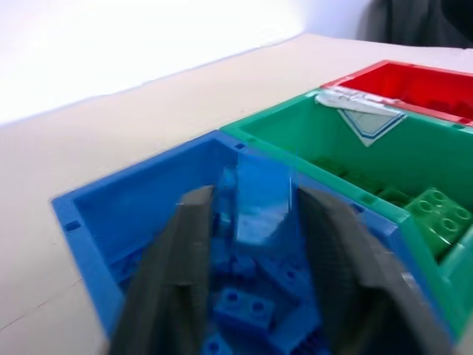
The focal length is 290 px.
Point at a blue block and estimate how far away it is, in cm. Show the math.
Position in the image: (245, 312)
Edge pixels: (217, 303), (271, 321)
Size in the image = sqrt((271 - 217)^2 + (321 - 303)^2) = 57 px
True size ≈ 3.3 cm
Distance = focal length * true size / size in the image = 290 * 3.3 / 57 = 16.8 cm
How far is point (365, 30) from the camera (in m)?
0.898
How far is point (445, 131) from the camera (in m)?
0.208
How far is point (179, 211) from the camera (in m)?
0.075
